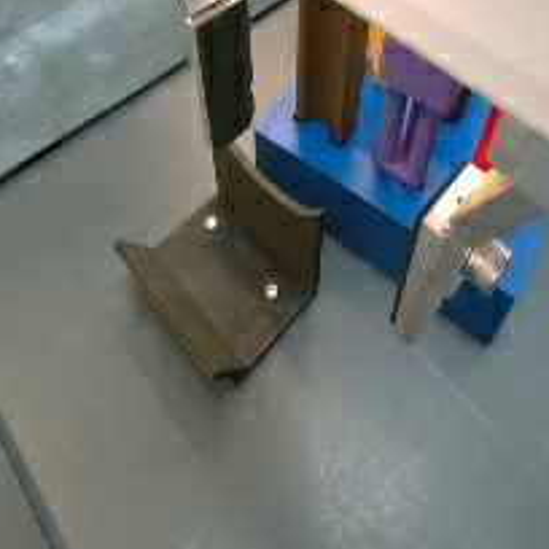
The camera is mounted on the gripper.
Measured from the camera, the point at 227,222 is 37.1 centimetres away.
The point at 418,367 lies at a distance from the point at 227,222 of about 18.3 centimetres.
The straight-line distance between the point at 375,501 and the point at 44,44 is 43.4 centimetres.
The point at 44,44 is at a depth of 42.4 centimetres.
